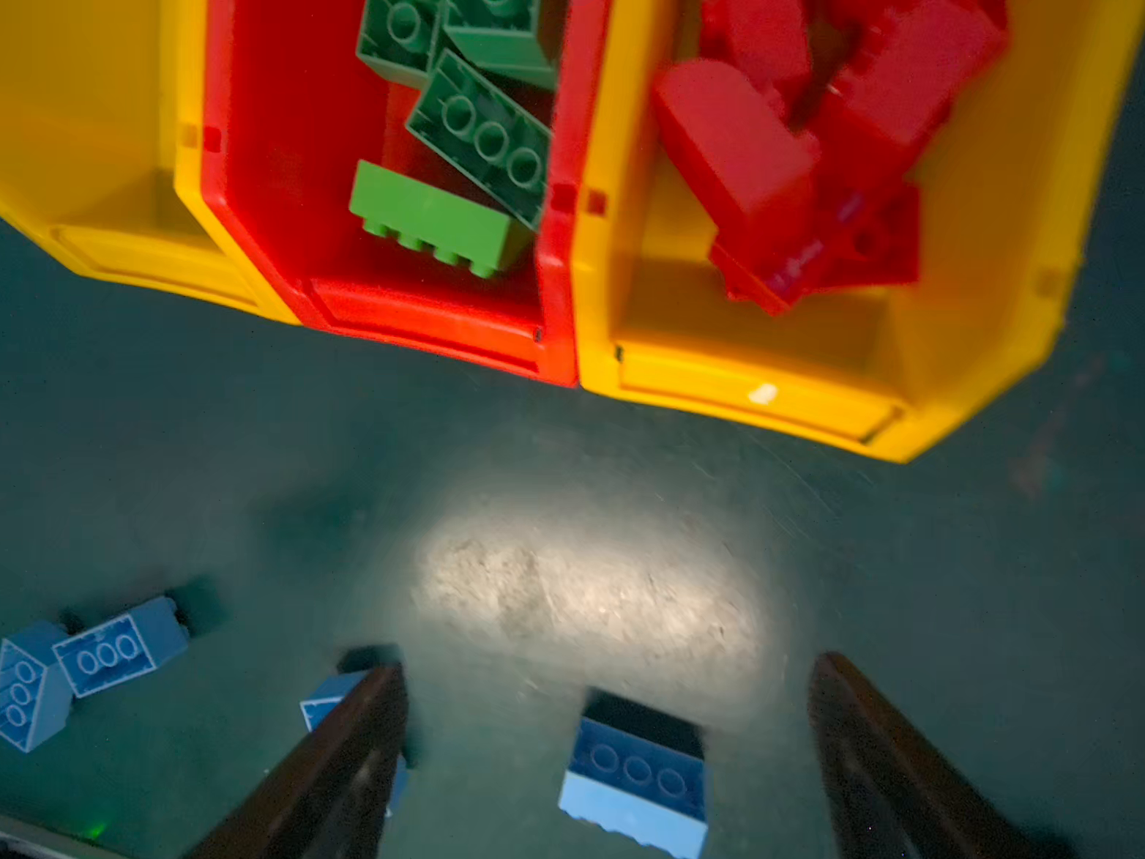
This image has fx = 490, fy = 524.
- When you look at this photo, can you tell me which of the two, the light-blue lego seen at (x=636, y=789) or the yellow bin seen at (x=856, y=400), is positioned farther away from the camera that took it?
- The light-blue lego, by depth.
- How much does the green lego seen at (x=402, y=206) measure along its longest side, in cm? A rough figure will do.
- I'd put the green lego seen at (x=402, y=206) at 6 cm.
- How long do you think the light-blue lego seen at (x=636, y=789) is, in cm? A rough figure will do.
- Looks like 6 cm.
